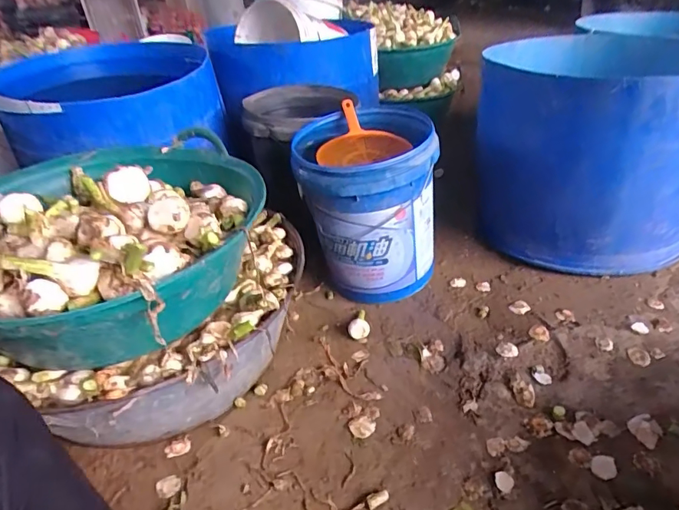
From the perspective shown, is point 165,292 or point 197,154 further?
point 197,154

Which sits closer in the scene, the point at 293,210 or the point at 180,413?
the point at 180,413

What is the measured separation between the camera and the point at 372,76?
5.625ft

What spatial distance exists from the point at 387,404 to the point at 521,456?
0.840ft

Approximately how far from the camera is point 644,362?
912mm

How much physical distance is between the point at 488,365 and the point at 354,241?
0.383 m

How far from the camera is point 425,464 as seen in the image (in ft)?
2.594

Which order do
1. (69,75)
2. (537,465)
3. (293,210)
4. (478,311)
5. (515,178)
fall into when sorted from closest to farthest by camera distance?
(537,465) < (478,311) < (515,178) < (293,210) < (69,75)

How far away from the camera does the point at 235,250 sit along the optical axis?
0.771m

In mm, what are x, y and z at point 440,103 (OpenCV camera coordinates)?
(470, -705, 2192)

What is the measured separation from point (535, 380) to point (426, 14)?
1.854 metres

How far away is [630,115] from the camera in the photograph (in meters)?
0.920

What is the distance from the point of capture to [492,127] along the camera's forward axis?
118.1 cm

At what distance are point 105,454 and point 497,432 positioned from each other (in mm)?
685

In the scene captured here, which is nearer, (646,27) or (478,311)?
(478,311)

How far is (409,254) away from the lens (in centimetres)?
110.4

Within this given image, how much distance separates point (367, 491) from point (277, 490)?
149mm

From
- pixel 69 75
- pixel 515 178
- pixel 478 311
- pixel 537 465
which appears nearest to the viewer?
pixel 537 465

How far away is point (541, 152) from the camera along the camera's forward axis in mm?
1125

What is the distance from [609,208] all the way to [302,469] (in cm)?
85.5

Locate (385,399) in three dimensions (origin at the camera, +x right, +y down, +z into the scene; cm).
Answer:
(9.0, 28.0, 92.1)

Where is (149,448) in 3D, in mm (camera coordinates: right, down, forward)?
(-334, 344, 879)

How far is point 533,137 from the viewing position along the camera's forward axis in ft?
3.664
